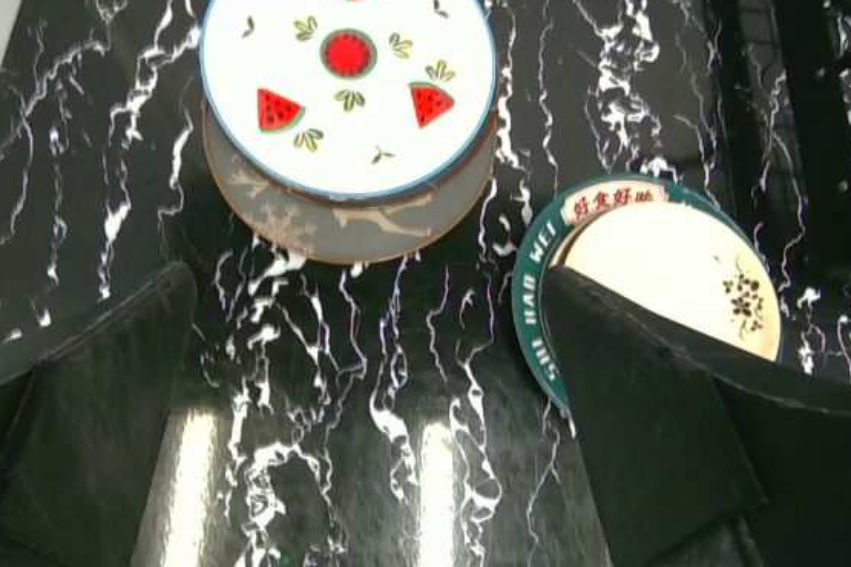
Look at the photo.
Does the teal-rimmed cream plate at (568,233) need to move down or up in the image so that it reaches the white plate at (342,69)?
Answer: Up
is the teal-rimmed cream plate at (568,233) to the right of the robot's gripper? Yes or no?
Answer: Yes
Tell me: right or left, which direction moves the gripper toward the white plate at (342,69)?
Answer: Left
